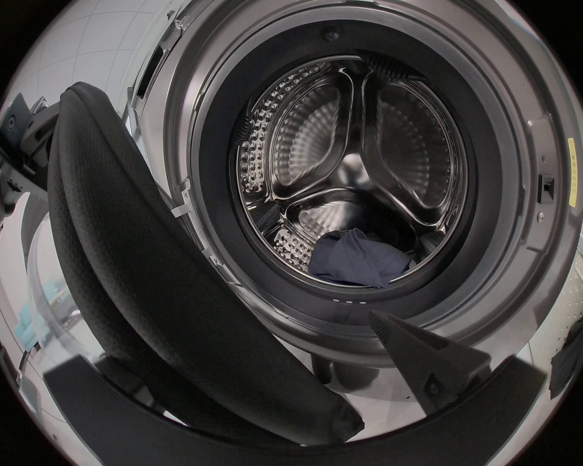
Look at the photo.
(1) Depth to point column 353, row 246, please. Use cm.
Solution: Maybe 24.6cm.
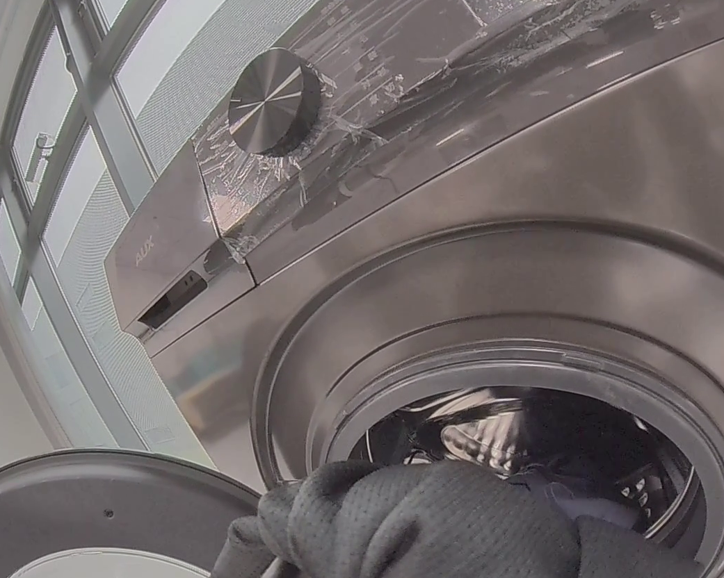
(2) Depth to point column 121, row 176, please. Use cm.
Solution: Maybe 124.0cm.
